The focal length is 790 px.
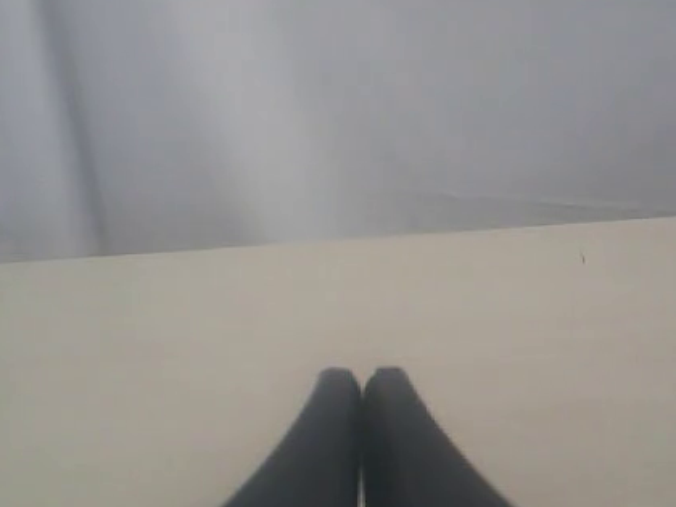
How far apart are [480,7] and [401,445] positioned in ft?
2.625

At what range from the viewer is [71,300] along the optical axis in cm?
64.8

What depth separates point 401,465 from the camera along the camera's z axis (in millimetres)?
87

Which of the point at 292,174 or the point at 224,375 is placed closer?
the point at 224,375

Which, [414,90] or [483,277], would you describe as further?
[414,90]

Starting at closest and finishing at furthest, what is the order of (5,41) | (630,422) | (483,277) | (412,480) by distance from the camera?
(412,480)
(630,422)
(483,277)
(5,41)

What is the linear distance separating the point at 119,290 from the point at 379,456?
0.589m

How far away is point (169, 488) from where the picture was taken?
0.442 metres

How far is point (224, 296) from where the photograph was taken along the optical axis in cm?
63.2

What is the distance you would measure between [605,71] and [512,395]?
1.639ft

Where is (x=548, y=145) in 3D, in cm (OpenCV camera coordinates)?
(24.1, -12.4, 89.8)

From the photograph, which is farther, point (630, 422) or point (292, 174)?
point (292, 174)

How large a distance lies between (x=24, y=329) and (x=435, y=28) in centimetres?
50.3

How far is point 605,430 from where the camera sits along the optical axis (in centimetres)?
45.7

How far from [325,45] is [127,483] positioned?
53.3cm

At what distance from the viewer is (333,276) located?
65.0 centimetres

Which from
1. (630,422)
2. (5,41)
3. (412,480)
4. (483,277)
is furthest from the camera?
(5,41)

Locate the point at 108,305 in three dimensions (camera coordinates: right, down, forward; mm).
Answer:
(-180, 40, 634)

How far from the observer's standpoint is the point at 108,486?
17.64 inches

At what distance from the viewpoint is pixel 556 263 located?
64.6cm

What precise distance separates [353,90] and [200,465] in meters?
0.513

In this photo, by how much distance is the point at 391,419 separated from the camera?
102 millimetres

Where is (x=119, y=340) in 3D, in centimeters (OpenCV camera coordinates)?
(-15.8, 6.3, 58.6)
